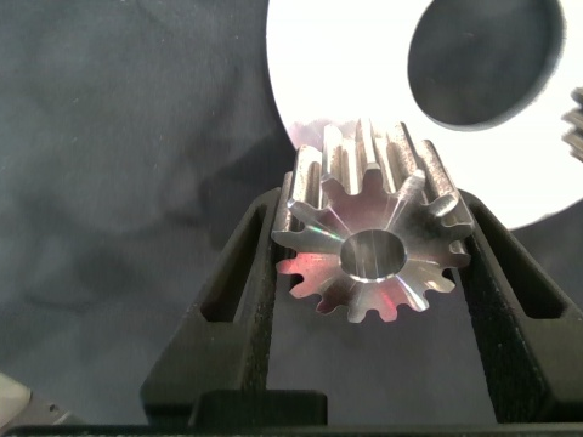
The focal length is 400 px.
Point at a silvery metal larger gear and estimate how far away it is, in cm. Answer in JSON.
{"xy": [372, 196], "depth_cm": 9.0}
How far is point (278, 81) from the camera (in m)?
0.127
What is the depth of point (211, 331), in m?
0.073
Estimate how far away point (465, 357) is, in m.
0.211
